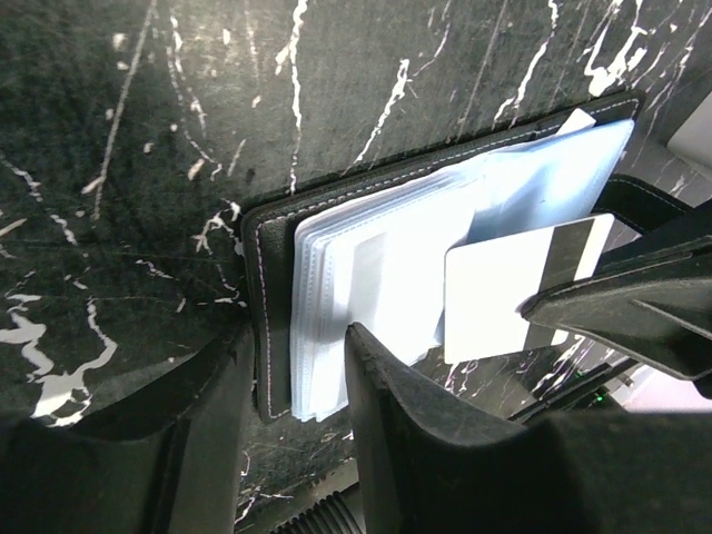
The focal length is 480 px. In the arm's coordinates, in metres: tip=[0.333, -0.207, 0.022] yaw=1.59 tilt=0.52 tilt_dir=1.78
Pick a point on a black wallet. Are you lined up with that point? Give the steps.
Black wallet: at (268, 227)
Going straight down, the gripper lands at: (296, 328)
Offset right in the picture ≈ -0.005 m
Offset up in the picture ≈ 0.041 m
Picture right, in the arm's axes = (cos(yaw), sin(yaw)) = (cos(1.59), sin(1.59)) = (-0.019, 1.000)
Picture up, in the arm's axes = (-sin(yaw), cos(yaw)) = (-1.000, -0.019)
Move = offset right × picture right + offset up × picture up = -0.005 × (-0.019, 1.000) + 0.041 × (-1.000, -0.019) = (-0.041, -0.006) m
Target = tip + move = (0.333, -0.207) + (-0.041, -0.006) = (0.292, -0.213) m
Length of the move = √((-0.041)² + (-0.006)²) = 0.041 m
Lined up (within 0.02 m)? 0.041 ≥ 0.02, so no
